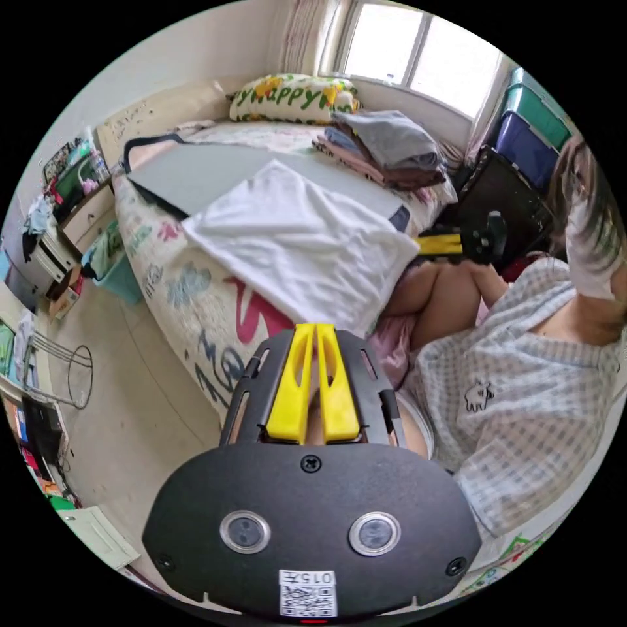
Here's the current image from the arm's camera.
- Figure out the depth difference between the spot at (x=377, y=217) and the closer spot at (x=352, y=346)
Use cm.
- 19.8 cm.
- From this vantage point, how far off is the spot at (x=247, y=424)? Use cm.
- 6.1 cm.
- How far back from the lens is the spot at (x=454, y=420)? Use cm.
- 25.8 cm.
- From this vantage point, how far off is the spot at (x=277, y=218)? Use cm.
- 27.8 cm.
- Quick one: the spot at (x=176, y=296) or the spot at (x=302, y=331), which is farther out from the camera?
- The spot at (x=176, y=296).
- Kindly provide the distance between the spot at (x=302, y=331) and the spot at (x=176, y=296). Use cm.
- 26.6 cm.
